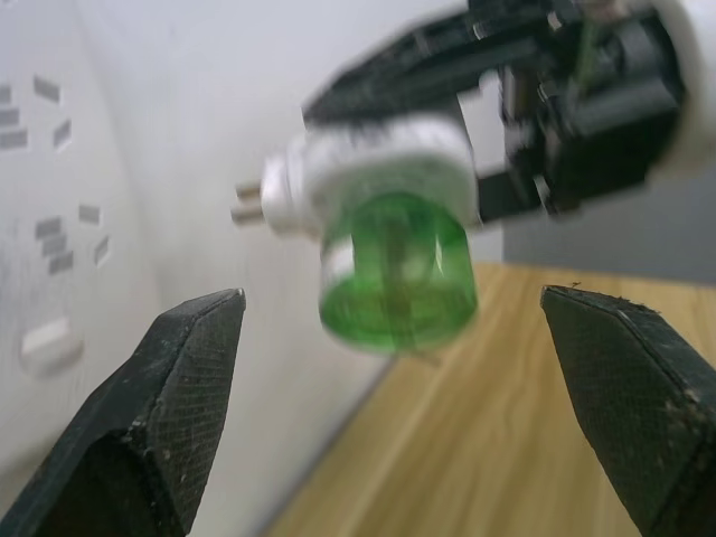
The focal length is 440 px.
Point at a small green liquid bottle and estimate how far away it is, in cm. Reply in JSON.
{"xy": [398, 280], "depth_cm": 11.6}
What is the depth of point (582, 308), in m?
0.087
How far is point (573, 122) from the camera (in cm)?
12.2
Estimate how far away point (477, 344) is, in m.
0.448
